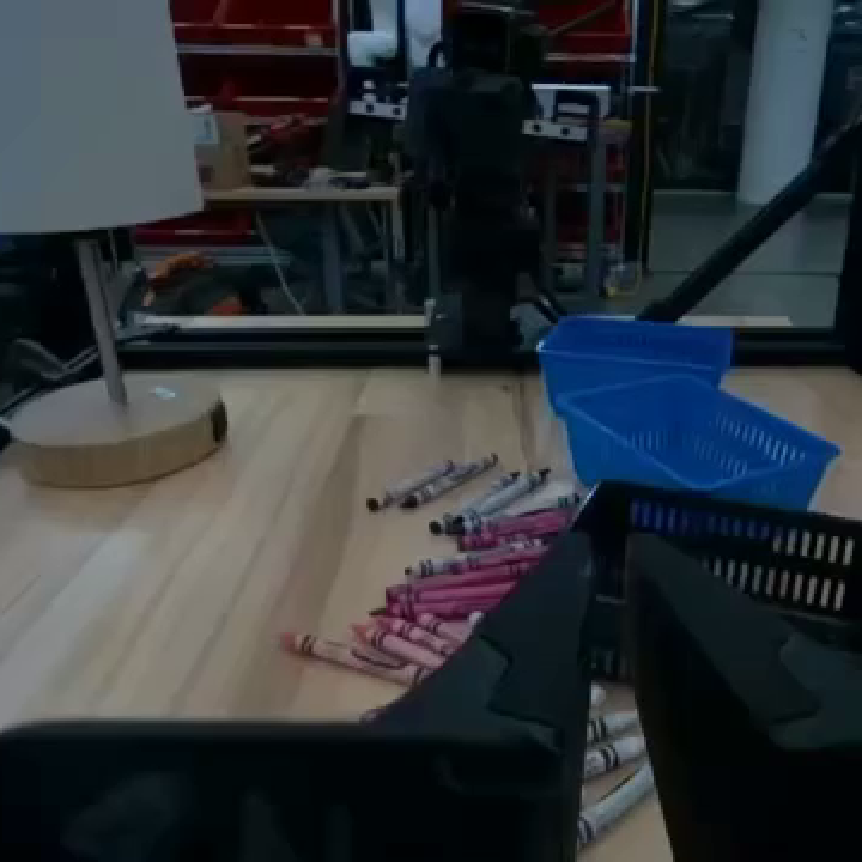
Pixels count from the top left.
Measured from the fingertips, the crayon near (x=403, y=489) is 423 mm away.
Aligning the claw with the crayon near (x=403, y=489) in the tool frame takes 105 mm to the left and 155 mm down.
